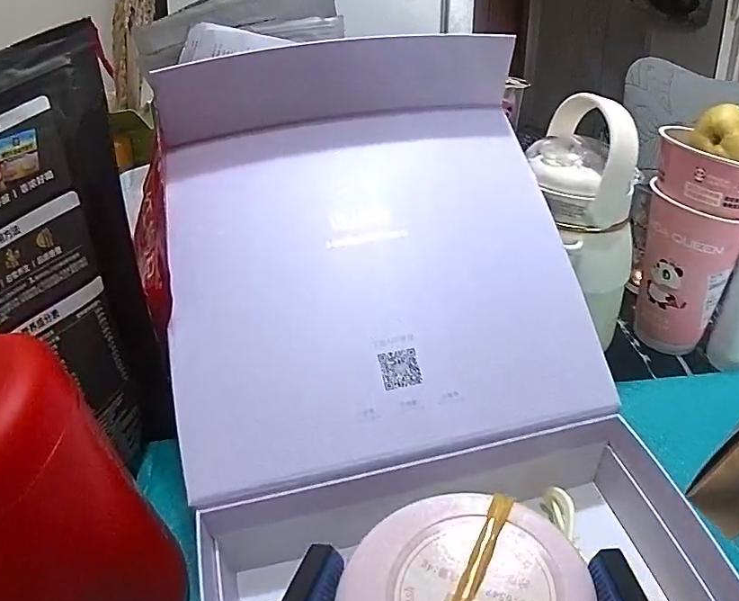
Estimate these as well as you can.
<question>Quick one: depth of the white kettle at (589, 202)? Measure in cm. A rough figure will do. Number only.</question>
<answer>32</answer>
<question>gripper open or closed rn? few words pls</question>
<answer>Open, jaws apart</answer>
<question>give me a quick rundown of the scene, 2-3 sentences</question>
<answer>A pale lilac box sits with its lid up on a teal surface, holding a round pink item with a gold tie across it. A red object and a black printed pouch are on the left. On the right are a pale bottle with a looped handle and pink cups with a yellow fruit on top.</answer>
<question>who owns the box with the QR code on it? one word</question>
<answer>Unknown</answer>
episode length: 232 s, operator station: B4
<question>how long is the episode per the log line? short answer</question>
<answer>232 s</answer>
<question>Checking: how far is the black pouch at (13, 220) from the white kettle at (589, 202)? Measure in cm. A rough figure will do. Number only.</question>
<answer>32</answer>
